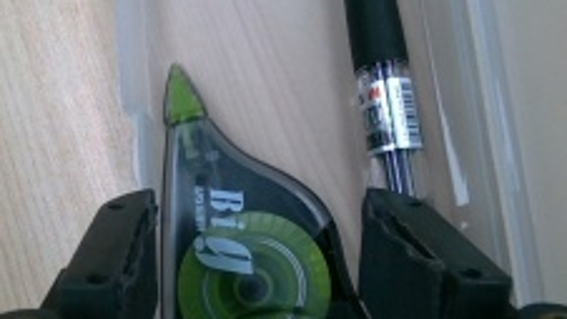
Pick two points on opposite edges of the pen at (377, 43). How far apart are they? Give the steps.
True size ≈ 1.0 cm
Edge pixels: (352, 48), (401, 40)
Size in the image = sqrt((401 - 352)^2 + (48 - 40)^2) = 50 px
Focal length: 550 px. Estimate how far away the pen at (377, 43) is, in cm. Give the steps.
Distance from the camera = focal length * true size / size in the image = 550 * 1.0 / 50 = 11.0 cm
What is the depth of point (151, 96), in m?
0.133
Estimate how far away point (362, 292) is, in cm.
9.3
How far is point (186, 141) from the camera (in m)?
0.097
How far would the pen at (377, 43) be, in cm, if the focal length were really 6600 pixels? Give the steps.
Distance from the camera = focal length * true size / size in the image = 6600 * 1.0 / 50 = 132.0 cm
